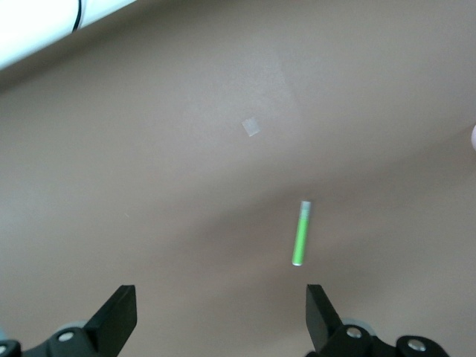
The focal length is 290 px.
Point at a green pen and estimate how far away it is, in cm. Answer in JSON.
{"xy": [300, 245], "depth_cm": 56.3}
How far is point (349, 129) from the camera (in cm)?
52.7
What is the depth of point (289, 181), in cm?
54.8
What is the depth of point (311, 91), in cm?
51.7
